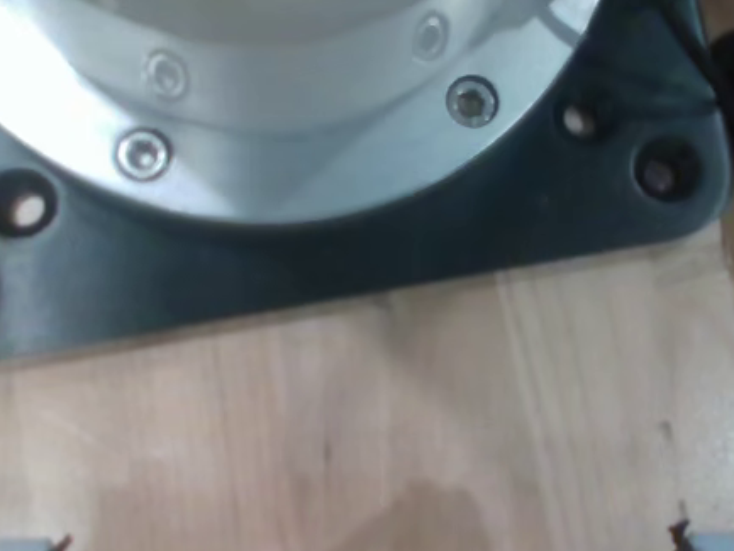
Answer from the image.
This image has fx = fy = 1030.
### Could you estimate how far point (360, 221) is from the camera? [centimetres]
16cm

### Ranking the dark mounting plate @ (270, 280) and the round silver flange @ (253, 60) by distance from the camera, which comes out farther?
the dark mounting plate

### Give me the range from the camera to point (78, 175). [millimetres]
161mm

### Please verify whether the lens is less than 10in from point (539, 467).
yes

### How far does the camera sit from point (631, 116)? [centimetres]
19cm

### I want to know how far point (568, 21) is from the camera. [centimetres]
16cm

